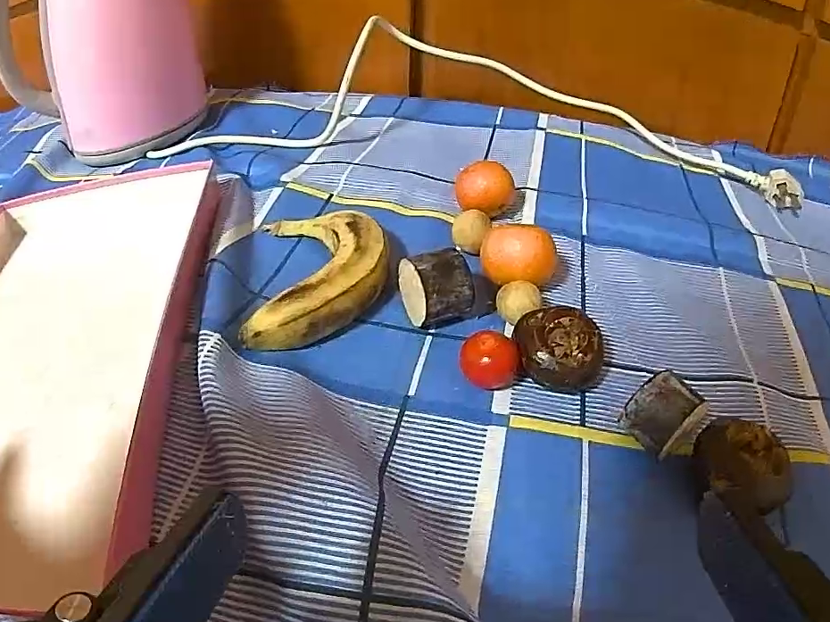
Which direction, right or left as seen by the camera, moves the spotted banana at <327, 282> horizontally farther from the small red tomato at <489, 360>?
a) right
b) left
b) left
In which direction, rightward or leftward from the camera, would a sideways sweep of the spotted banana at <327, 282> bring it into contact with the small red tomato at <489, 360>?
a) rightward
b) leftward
a) rightward
